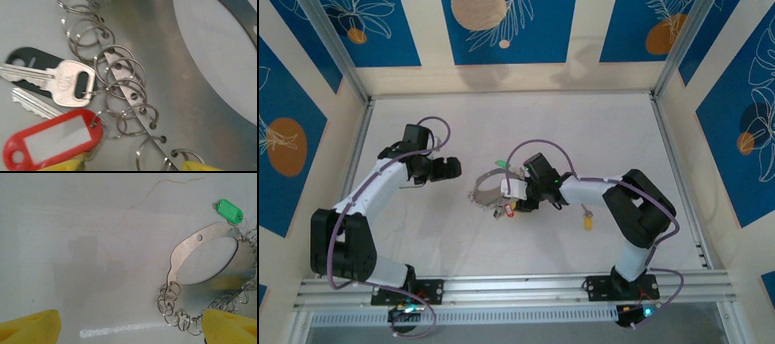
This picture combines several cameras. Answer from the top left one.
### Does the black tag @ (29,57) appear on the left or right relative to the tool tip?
left

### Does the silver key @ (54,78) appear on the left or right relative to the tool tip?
left

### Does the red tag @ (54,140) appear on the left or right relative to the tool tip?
left

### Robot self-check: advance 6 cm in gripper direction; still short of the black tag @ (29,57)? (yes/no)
No

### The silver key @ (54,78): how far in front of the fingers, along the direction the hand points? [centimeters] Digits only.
3.2

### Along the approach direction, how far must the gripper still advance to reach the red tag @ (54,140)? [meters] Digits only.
0.013

